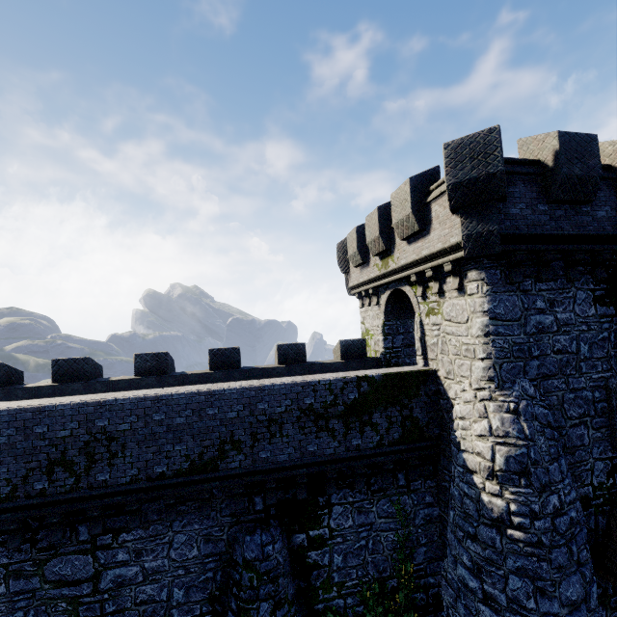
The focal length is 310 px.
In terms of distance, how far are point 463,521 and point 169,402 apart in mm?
9253

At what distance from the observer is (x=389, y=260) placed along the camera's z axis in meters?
13.0

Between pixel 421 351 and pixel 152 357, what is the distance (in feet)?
35.9

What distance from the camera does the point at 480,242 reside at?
8.32 m

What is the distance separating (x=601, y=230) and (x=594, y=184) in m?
1.40

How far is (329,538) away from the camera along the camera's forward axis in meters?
10.3

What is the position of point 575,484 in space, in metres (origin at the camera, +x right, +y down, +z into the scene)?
(7.52, 4.96, 8.70)

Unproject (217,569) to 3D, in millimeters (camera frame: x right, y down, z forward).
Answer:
(-2819, 8070, 9547)

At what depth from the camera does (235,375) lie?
528 inches

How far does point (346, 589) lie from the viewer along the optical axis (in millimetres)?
10289

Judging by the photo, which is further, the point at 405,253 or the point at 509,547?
the point at 405,253

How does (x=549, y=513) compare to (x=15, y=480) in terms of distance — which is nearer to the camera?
(x=549, y=513)

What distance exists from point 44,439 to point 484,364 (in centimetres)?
1238

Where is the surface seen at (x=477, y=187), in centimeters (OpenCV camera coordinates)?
(444, -318, 810)

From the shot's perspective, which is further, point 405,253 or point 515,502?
point 405,253

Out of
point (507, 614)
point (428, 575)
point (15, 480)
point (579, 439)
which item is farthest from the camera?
point (428, 575)

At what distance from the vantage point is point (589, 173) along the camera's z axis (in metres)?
8.28

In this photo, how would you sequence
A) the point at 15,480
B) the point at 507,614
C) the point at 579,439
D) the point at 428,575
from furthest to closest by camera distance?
the point at 428,575 → the point at 579,439 → the point at 15,480 → the point at 507,614

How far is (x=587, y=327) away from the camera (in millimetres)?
9180

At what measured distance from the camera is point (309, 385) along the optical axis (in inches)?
394

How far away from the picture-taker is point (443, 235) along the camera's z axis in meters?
9.48

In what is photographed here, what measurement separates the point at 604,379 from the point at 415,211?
758cm

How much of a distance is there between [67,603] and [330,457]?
27.5ft
